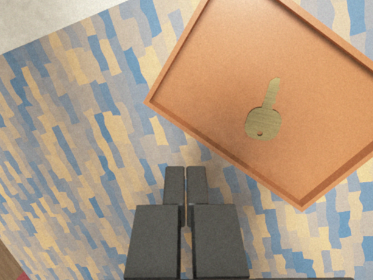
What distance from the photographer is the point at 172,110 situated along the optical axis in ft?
0.62

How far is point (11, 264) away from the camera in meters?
0.57

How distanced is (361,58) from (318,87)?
0.03 meters

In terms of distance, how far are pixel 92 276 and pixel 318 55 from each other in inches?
13.47

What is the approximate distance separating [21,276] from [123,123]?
2.036 feet

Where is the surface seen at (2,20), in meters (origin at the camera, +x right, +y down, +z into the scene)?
(-0.148, -0.096, 0.195)

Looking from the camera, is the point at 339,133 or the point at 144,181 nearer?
the point at 339,133

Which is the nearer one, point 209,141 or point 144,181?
point 209,141

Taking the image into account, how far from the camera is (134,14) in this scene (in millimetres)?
170

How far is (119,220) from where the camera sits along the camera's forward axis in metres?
0.26

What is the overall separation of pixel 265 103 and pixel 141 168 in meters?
0.12

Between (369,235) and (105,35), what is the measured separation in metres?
0.26

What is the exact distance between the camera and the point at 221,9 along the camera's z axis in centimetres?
15.5

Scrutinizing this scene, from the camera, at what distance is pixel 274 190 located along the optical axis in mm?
191

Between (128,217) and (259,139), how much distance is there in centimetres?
15.8

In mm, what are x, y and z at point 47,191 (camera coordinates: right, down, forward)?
(-151, 56, 264)

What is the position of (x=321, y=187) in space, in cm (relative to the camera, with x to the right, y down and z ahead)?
(10.2, 3.6, 18.5)

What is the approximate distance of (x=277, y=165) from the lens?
0.628ft

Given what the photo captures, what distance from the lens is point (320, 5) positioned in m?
0.15

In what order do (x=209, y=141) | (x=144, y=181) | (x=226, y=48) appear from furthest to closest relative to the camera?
1. (x=144, y=181)
2. (x=209, y=141)
3. (x=226, y=48)

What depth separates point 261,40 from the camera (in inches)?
6.22

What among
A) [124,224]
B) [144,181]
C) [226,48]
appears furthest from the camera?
[124,224]
